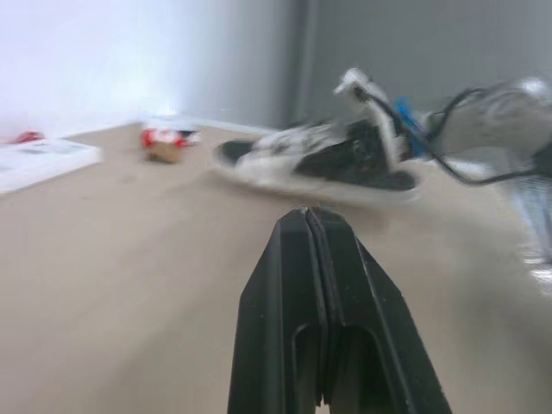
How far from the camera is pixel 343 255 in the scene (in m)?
0.069

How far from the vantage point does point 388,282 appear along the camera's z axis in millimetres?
66

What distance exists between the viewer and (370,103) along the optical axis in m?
0.349

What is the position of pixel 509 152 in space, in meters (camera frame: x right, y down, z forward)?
(0.222, -0.049, 0.323)

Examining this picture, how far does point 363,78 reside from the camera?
1.174 ft

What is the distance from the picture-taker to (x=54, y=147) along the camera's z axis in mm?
547

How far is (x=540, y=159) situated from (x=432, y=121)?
10.1 centimetres

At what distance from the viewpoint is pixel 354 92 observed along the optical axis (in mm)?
352

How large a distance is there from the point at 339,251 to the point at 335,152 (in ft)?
1.060

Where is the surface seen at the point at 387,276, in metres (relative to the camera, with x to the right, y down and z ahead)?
(0.022, 0.015, 0.067)

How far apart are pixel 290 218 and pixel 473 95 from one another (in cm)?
33.5

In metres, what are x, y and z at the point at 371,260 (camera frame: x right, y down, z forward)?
(0.019, 0.012, 0.069)

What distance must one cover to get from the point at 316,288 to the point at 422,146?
1.098 ft

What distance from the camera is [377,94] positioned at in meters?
0.351

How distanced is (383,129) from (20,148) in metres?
0.553

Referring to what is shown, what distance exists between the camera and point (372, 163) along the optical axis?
0.367 metres

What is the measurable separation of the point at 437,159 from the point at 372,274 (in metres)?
0.338

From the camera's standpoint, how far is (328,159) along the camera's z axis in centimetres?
38.6
